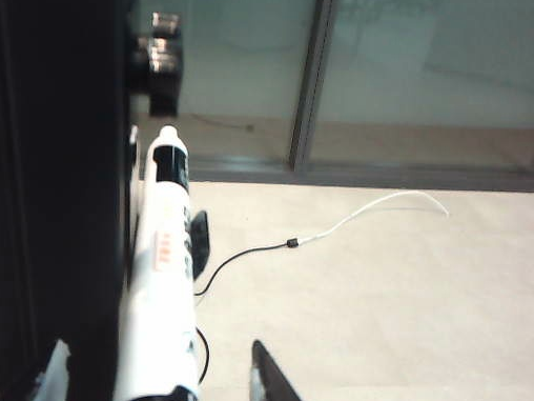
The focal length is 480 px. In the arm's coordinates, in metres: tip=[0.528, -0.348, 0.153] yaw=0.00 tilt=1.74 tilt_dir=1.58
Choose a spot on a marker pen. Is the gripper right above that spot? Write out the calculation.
Marker pen: at (159, 268)
Where the gripper would land: (158, 347)
Gap right in the image ~ -0.003 m
Gap up in the image ~ 0.017 m
Image right, in the arm's axes = (cos(yaw), sin(yaw)) = (cos(0.00), sin(0.00)) = (1.000, 0.000)
Image up, in the arm's axes = (-sin(yaw), cos(yaw)) = (0.000, 1.000)
Move = gap right * image right + gap up * image up = -0.003 * (1.000, 0.000) + 0.017 * (0.000, 1.000) = (-0.003, 0.017) m
New position = tip + move = (0.528, -0.348) + (-0.003, 0.017) = (0.525, -0.331) m
Length of the move = sqrt((-0.003)**2 + 0.017**2) = 0.017 m
Lined up (within 0.02 m)? 0.017 < 0.02, so yes
